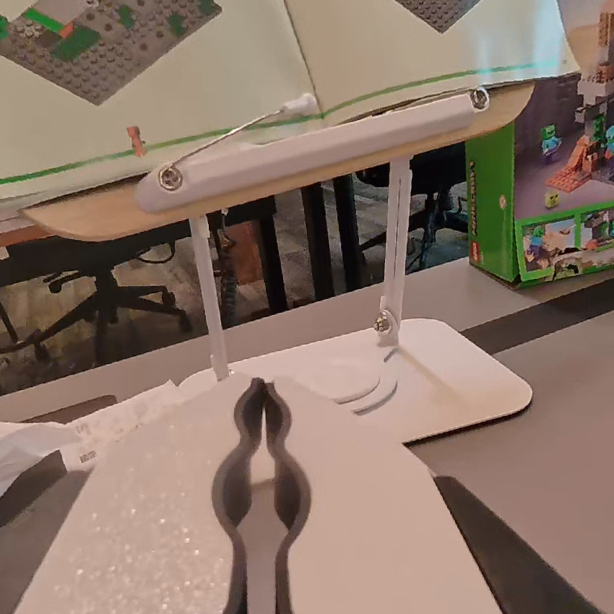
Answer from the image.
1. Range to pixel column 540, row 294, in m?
0.531m
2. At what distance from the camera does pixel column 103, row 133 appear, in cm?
29.1cm
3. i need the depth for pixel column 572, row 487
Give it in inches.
11.7in
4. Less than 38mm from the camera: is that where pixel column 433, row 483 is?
no
